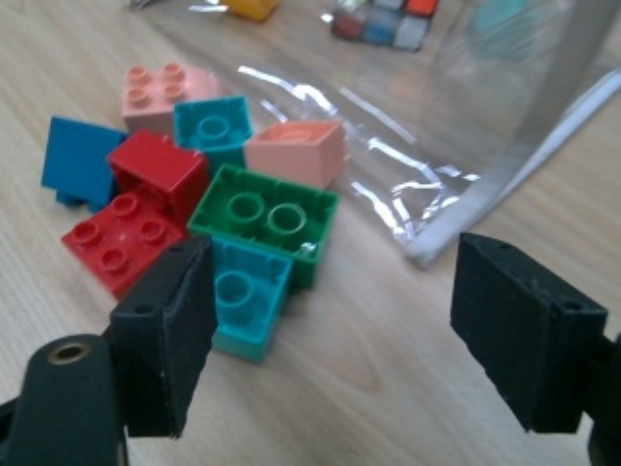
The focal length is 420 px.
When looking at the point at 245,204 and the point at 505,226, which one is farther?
the point at 505,226

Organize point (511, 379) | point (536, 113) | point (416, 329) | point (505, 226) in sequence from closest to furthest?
point (511, 379)
point (536, 113)
point (416, 329)
point (505, 226)

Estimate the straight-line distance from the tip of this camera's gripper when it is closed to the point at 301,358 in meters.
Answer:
0.051

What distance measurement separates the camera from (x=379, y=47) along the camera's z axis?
25.4 centimetres

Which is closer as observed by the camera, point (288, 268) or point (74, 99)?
point (288, 268)

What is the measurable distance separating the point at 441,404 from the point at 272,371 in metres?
0.058

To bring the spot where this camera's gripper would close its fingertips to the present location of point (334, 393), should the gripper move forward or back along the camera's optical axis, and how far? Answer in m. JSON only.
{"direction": "forward", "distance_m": 0.030}

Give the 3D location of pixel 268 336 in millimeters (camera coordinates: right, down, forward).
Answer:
(-14, 34, 139)

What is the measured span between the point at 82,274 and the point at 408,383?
0.128m

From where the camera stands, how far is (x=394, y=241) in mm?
178

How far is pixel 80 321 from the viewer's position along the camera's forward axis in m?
0.149

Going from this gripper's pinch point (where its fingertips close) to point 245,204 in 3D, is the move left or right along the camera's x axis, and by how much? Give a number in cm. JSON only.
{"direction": "left", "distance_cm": 3.0}

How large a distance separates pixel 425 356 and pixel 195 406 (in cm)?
8.2

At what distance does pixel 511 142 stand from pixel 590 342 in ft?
0.331

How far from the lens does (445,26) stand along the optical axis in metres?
0.272

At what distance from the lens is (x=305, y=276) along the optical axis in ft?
0.509

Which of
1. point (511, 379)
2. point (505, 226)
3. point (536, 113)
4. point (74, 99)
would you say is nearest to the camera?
point (511, 379)

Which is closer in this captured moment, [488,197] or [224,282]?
[224,282]

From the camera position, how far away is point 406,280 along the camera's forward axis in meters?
0.168

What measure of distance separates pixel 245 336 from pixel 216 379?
23 mm

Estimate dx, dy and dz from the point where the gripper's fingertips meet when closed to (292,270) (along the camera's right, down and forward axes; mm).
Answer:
(-12, 5, 38)

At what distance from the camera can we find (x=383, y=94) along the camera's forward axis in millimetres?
230

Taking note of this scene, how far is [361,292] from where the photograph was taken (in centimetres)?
16.4

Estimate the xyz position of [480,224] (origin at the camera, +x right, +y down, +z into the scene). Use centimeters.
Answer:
(7.4, -0.4, 18.6)

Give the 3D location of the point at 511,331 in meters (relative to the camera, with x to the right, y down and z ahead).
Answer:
(0.036, 0.018, 0.077)

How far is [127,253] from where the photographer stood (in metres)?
0.141

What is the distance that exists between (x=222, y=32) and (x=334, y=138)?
0.131m
